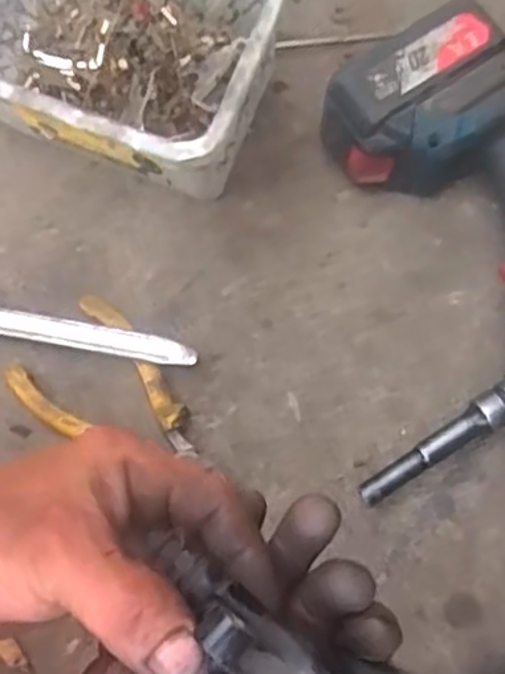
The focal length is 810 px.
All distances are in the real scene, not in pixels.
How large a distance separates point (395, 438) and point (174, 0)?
0.982 ft

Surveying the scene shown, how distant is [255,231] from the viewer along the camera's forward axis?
538mm

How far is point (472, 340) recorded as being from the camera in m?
0.514

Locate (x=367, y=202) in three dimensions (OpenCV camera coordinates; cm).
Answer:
(7.7, -8.8, 54.7)

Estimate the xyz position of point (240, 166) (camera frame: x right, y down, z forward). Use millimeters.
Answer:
(-8, -111, 550)

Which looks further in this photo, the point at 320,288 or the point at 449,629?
the point at 320,288

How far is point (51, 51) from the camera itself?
1.652 feet

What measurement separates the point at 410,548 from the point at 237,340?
0.166 metres

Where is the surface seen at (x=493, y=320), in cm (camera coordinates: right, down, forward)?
(15.5, -0.9, 51.7)

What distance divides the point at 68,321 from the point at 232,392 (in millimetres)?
111

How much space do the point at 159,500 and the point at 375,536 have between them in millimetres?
241

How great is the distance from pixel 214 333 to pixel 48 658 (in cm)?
21.7

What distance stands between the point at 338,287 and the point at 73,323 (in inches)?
6.69

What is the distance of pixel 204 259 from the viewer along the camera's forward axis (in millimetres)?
530

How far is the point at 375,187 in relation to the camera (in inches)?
21.39

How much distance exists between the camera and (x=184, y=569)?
264mm

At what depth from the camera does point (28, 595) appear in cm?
23.9

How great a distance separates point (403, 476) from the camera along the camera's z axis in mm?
462

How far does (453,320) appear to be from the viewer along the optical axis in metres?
0.519
